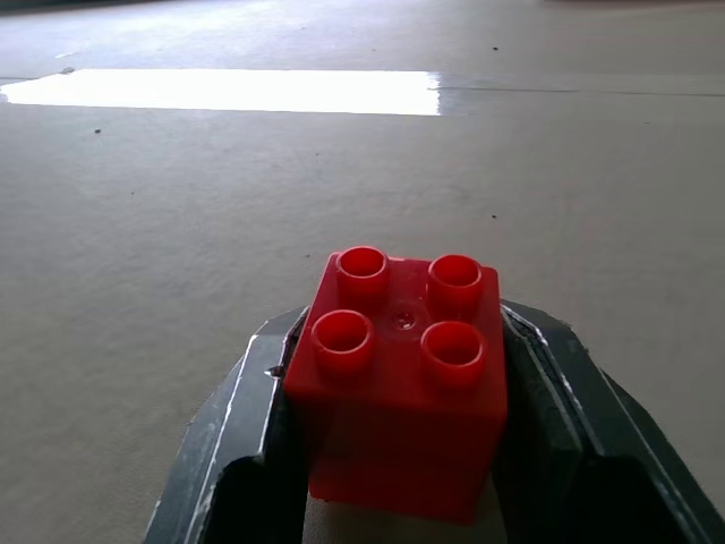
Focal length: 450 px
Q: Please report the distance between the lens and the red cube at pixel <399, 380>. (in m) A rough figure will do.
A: 0.07 meters
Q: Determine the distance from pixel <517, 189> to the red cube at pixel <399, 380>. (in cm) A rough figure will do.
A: 12 centimeters
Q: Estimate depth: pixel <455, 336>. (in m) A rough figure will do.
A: 0.07 meters
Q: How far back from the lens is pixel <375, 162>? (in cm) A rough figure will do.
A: 18 centimeters
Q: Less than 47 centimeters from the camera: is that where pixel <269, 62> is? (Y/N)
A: Y
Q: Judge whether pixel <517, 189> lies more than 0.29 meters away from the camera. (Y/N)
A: N
